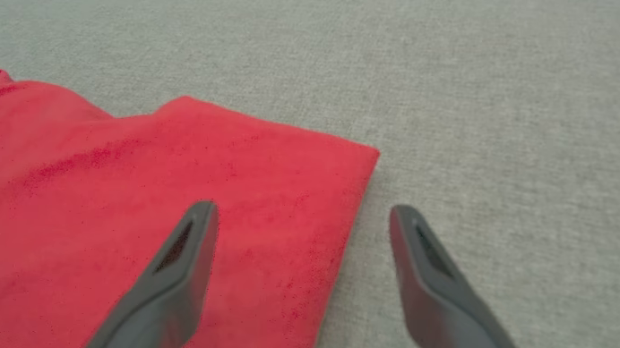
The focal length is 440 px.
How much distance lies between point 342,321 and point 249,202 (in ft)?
0.152

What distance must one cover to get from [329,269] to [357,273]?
2.1 cm

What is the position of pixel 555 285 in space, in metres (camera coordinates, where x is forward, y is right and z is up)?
(0.132, 0.074, -0.034)

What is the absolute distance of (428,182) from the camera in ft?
0.546

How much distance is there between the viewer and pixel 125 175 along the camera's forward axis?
14.9 centimetres

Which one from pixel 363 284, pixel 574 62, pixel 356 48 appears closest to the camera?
pixel 363 284

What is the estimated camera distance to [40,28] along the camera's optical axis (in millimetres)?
335

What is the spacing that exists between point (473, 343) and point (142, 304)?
0.056 metres

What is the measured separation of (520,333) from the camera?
12.3 cm

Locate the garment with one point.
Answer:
(51, 277)

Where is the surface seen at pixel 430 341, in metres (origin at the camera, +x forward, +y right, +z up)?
(0.080, 0.022, -0.031)

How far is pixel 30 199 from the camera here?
148 mm

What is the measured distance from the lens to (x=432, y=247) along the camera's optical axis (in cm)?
9.4

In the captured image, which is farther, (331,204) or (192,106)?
(192,106)

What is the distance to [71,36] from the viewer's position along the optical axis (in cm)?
31.2

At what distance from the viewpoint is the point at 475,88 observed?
0.204 m

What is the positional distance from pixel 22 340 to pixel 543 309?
148mm

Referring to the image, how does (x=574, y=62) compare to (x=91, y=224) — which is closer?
(x=91, y=224)
